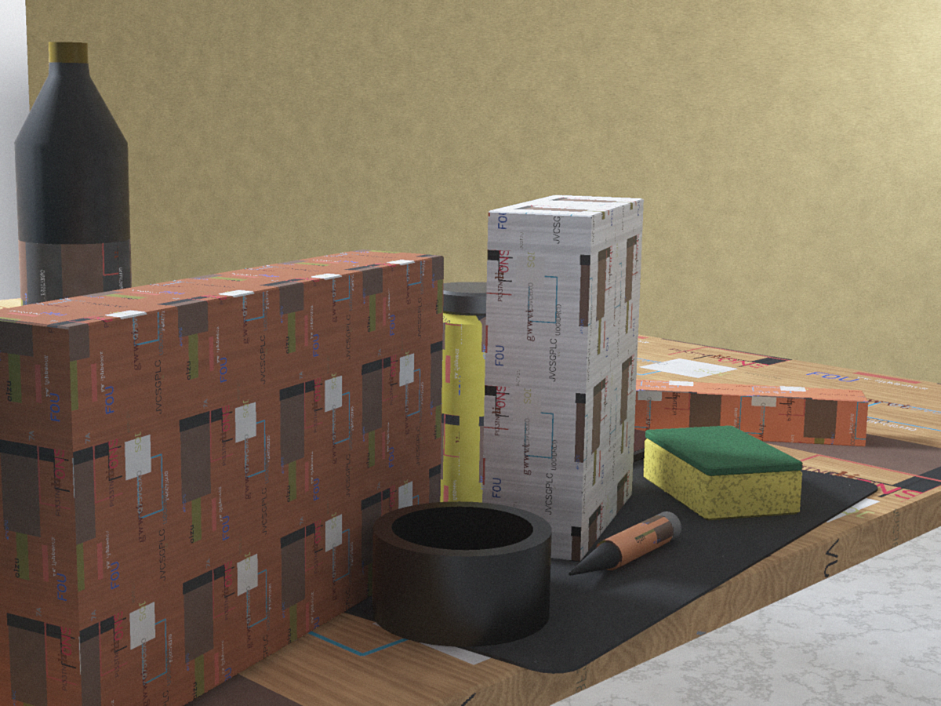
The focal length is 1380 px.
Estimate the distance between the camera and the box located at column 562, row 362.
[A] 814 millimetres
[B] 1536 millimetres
[A] 814 millimetres
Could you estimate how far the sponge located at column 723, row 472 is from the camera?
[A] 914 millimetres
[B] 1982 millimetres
[A] 914 millimetres
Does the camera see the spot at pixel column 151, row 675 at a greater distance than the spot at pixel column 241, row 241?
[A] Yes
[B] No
[B] No
